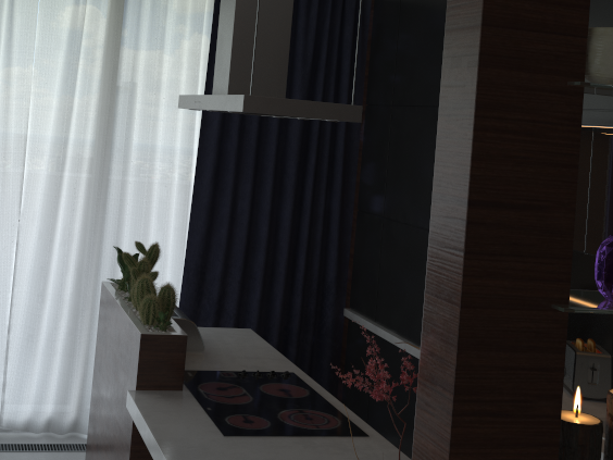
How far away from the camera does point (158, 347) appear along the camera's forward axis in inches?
142

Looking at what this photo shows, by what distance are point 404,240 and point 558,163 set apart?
3.58m

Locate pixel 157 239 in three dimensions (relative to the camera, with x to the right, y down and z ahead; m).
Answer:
(-0.83, 0.06, 5.36)

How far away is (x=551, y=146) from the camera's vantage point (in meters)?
1.44

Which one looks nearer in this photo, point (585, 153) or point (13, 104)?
point (585, 153)

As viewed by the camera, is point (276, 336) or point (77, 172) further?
point (276, 336)

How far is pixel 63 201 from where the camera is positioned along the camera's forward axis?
5169 mm

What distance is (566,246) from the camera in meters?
1.47

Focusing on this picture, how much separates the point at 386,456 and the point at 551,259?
73.8 inches

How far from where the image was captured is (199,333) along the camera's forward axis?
423 centimetres

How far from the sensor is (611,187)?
14.0 ft

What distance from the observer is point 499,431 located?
146cm

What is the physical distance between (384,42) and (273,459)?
9.50 ft

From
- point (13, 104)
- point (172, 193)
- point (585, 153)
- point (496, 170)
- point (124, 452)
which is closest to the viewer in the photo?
point (496, 170)

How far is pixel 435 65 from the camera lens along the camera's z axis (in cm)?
476

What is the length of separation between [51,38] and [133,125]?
66 cm

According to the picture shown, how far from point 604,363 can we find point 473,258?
2.96 metres

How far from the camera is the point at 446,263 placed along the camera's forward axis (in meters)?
1.46

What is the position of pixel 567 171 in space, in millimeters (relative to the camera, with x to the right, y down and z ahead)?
(381, -88, 1451)

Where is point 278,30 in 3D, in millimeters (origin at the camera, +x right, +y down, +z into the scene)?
(-109, -813, 3895)

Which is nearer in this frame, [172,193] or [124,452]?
[124,452]

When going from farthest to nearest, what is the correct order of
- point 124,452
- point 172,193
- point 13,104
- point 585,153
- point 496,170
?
point 172,193, point 13,104, point 585,153, point 124,452, point 496,170

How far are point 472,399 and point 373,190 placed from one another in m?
3.98
